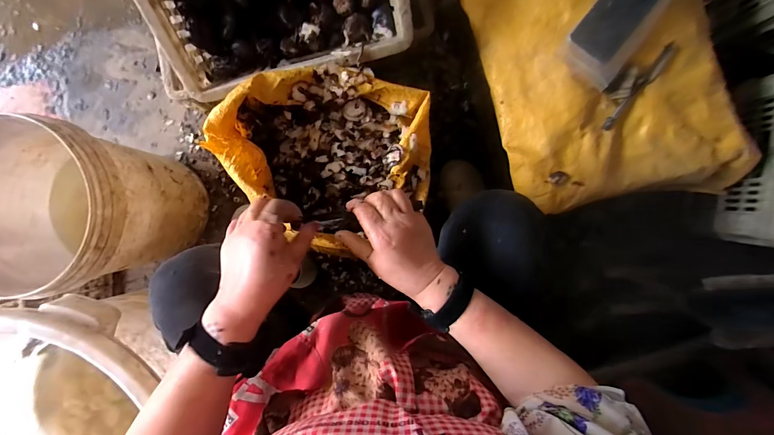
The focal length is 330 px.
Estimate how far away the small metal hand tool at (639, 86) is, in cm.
57.5
